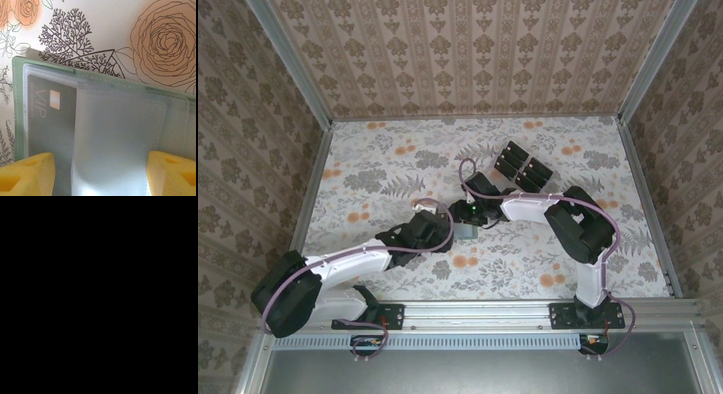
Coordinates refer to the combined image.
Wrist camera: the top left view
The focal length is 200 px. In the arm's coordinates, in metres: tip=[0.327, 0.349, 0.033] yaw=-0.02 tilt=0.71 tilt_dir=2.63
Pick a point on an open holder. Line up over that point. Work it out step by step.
Open holder: pixel (137, 87)
Where the gripper would land: (102, 159)
Offset right in the image ≈ 0.011 m
Offset up in the image ≈ 0.034 m
Image right, in the arm's axes = (cos(yaw), sin(yaw)) = (cos(-0.02), sin(-0.02)) = (1.000, -0.020)
Image up, in the arm's axes = (-sin(yaw), cos(yaw)) = (0.020, 1.000)
Move = offset right × image right + offset up × image up = 0.011 × (1.000, -0.020) + 0.034 × (0.020, 1.000) = (0.012, 0.034) m
New position = tip + move = (0.327, 0.349) + (0.012, 0.034) = (0.339, 0.383) m
Distance to move = √(0.012² + 0.034²) = 0.036 m
Lined up to begin with (within 0.02 m)? 0.036 ≥ 0.02, so no
